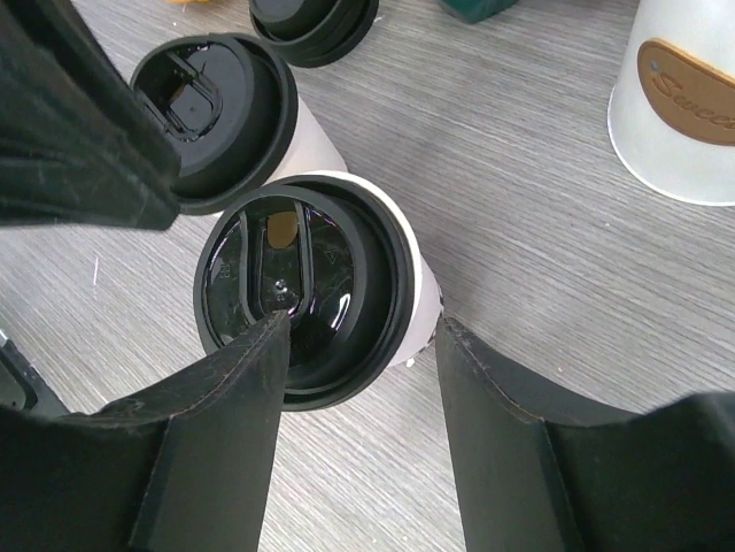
fingertip-to-cup at pixel (x=672, y=100) lateral offset:
right: 119 mm
tool tip to the cup at pixel (x=672, y=100) along axis:
80 mm
the black lid at pixel (x=296, y=250) left-right relation to gripper:
left
forward reach from the jaw tips to the black lid at pixel (x=296, y=250):
27 mm
